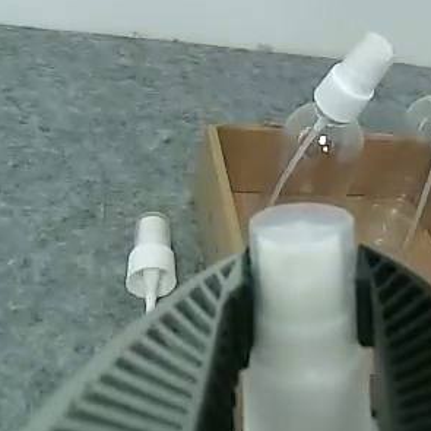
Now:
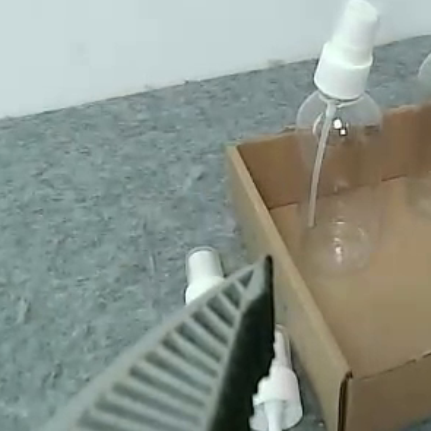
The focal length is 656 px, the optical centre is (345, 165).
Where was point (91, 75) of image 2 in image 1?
[83, 5]
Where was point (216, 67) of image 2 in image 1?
[207, 35]
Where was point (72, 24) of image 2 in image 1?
out of view
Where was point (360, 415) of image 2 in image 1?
hidden
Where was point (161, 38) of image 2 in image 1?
out of view
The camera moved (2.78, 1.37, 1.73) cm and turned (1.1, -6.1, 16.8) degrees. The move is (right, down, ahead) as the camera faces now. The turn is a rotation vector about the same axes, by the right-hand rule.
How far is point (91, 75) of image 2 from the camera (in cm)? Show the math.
Match in image 1: (83, 5)
Lens distortion: small
With the camera's turn undone = (83, 5) rotated by (-1.1, 6.1, -16.8) degrees = (130, 93)
Disparity in x = 130 - 91 = 39 px
Pixels from centre = 130 - 345 = -215 px
Depth = (focal length * move right - pixels from centre * move ahead) / disparity = (656 * 2.78 - (-215) * 1.73) / 39 = (1823.68 - (-371.95)) / 39 = 2195.63 / 39 = 56.3 cm
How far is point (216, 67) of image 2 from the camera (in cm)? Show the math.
Match in image 1: (207, 35)
Lens distortion: small
With the camera's turn undone = (207, 35) rotated by (-1.1, 6.1, -16.8) degrees = (249, 85)
Disparity in x = 249 - 216 = 33 px
Pixels from centre = 249 - 345 = -96 px
Depth = (focal length * move right - pixels from centre * move ahead) / disparity = (656 * 2.78 - (-96) * 1.73) / 33 = (1823.68 - (-166.08)) / 33 = 1989.76 / 33 = 60.3 cm
